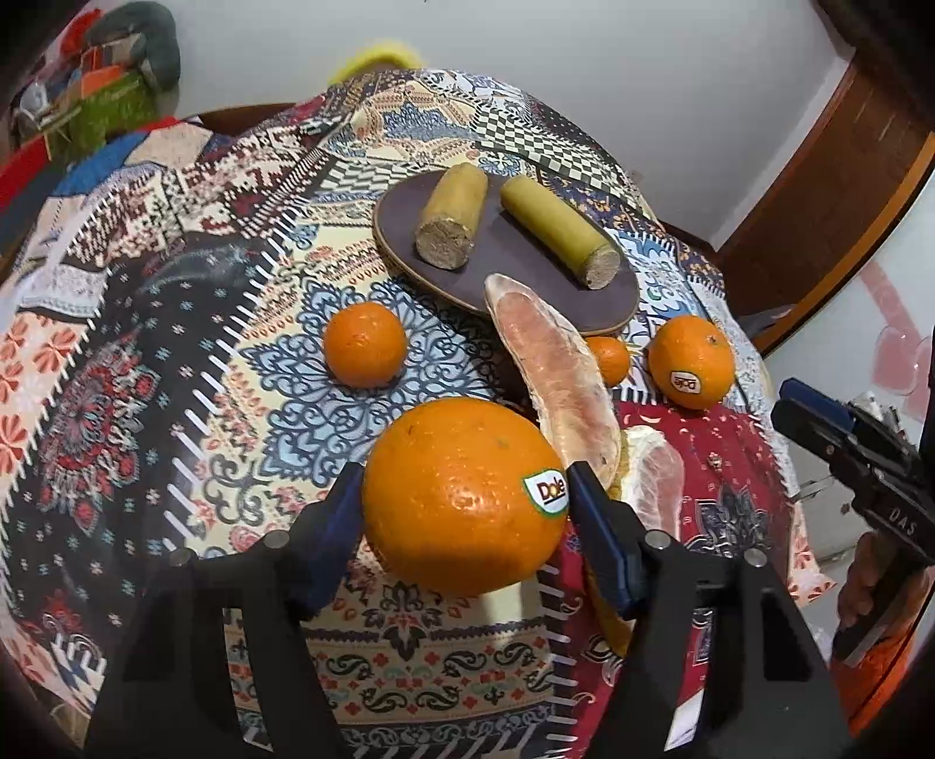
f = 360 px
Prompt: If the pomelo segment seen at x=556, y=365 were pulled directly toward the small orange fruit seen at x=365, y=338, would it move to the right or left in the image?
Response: left

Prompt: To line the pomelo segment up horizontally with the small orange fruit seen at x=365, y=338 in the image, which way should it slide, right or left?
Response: left

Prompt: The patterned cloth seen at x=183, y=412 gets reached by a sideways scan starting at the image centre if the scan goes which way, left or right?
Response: left

